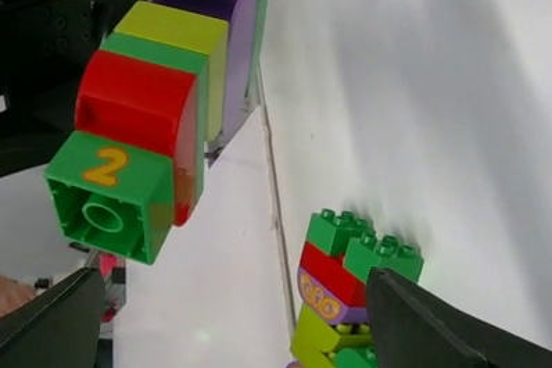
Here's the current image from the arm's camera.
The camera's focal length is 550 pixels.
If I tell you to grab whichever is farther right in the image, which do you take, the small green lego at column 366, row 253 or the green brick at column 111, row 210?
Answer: the small green lego
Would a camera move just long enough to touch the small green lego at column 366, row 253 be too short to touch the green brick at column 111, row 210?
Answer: no
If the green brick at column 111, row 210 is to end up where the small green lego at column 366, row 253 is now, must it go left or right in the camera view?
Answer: right
